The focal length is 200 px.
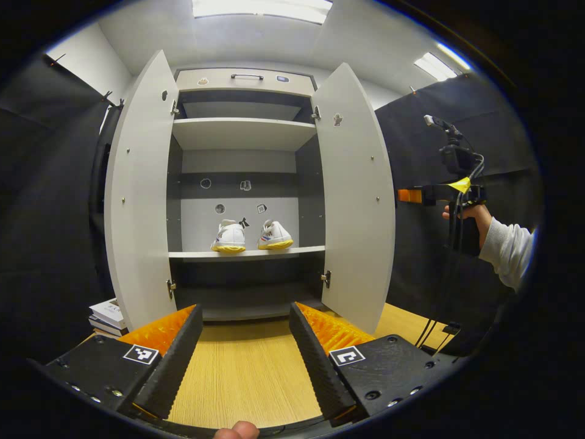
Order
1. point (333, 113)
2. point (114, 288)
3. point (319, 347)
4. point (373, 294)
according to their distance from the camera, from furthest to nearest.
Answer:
point (333, 113), point (373, 294), point (114, 288), point (319, 347)

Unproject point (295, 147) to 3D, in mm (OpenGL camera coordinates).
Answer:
(20, 310, -702)

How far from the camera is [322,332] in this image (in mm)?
104

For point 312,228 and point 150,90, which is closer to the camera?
point 150,90

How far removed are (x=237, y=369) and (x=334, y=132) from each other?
68.2cm

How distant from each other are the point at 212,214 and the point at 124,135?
0.494 meters

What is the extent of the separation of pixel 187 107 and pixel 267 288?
0.774 meters

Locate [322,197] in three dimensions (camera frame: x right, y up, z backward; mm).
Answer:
(88, 70, -551)

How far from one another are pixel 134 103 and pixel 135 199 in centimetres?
18.9

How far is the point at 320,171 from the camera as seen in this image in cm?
54.6

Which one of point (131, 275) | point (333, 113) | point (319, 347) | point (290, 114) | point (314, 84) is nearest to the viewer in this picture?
point (319, 347)

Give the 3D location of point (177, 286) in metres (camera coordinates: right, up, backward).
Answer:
(-0.312, -0.214, -0.442)

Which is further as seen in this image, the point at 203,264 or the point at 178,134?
the point at 203,264

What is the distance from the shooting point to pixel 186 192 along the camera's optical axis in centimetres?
61.6

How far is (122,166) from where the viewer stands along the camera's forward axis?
0.617 ft

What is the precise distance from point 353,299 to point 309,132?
1.773 feet

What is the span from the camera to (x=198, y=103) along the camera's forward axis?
1.617 feet

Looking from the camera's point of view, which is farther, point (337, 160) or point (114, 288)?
point (337, 160)

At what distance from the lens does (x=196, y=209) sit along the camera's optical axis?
2.067 feet

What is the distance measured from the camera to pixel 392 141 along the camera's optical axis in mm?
941

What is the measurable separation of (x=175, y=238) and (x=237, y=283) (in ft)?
0.929

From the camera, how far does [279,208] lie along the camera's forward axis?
2.435ft

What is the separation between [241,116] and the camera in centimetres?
63.0
